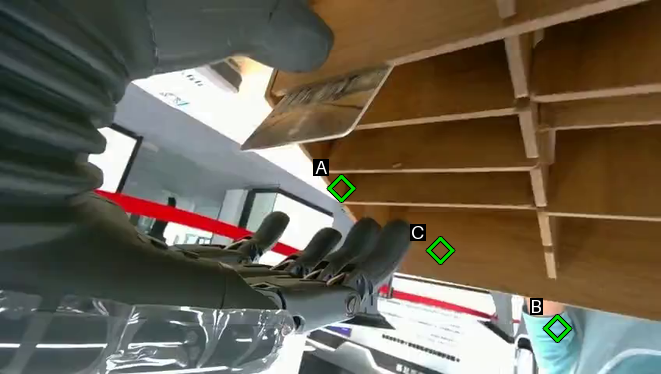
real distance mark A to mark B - 73.8 cm.
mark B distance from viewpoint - 69.6 cm.
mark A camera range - 20.3 cm.
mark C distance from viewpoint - 21.5 cm.
